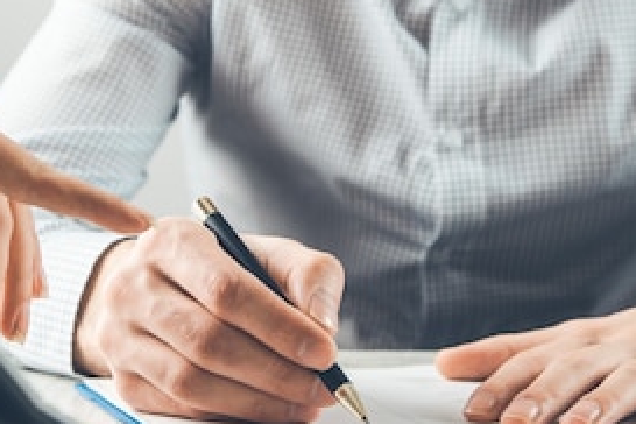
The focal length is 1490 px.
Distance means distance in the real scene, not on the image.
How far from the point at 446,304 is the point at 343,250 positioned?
0.13m

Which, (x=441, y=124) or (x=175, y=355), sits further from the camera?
(x=441, y=124)

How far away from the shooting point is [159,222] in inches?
39.5

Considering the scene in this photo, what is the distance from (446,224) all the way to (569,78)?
212 mm

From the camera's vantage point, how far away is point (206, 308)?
94 centimetres

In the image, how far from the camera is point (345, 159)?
167 cm

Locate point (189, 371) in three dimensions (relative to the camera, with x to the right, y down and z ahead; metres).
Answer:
(-0.08, 0.10, 0.92)

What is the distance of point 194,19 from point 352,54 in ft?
0.62

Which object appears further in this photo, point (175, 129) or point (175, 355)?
point (175, 129)

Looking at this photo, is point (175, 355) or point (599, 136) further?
point (599, 136)

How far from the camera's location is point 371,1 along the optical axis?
1.68m

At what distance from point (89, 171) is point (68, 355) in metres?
0.47

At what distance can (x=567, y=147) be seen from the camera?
1658 mm

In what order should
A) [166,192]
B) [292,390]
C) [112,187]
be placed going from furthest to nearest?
[166,192], [112,187], [292,390]

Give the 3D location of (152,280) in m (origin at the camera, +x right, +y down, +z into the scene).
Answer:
(-0.11, 0.05, 1.00)

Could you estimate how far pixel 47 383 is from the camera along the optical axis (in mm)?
1114

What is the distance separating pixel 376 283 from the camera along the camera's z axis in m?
1.71

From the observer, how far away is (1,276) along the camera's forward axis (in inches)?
34.5

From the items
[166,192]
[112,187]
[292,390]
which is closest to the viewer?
[292,390]

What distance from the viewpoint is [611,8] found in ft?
5.50

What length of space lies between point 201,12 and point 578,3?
43 cm

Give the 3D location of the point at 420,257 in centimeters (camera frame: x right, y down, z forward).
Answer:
(11, 5, 167)

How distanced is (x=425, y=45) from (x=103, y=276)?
23.8 inches
